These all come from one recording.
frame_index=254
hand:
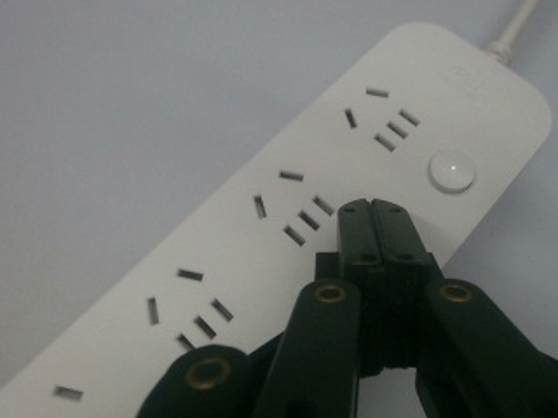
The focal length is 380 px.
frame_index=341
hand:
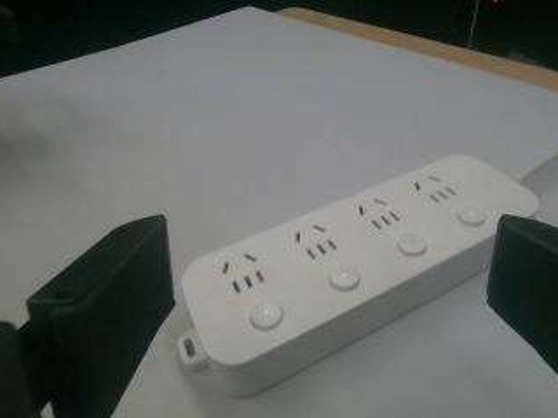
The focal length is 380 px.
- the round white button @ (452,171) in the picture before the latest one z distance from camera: 12 centimetres
